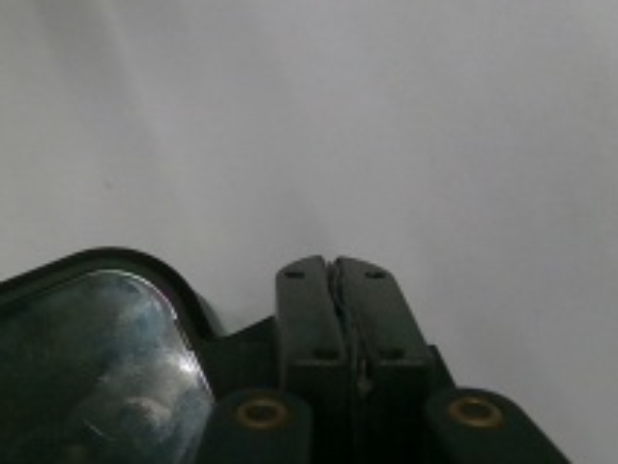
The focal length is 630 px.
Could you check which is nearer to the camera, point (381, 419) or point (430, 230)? Point (381, 419) is the nearer one.
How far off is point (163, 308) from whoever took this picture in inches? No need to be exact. 4 inches from the camera.
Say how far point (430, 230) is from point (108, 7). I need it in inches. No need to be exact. Approximately 5 inches.
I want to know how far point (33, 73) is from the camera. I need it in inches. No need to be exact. Roughly 9 inches from the viewpoint.
